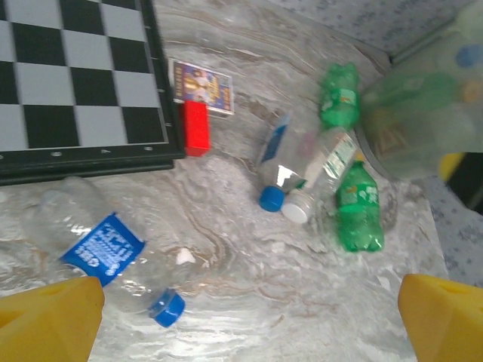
Question for the scene: gripper goes 10 inches ahead in its facing direction — is the blue label still beyond it? Write 1 for yes and 0 for no. Answer: 0
how far left-right is the blue label relative to the hand
Round it. Answer: left: 5 inches
How far into the scene is the small red block, counting from the camera? Round it. Answer: approx. 14 inches
State whether the small red block appears left or right of the gripper. Answer: left
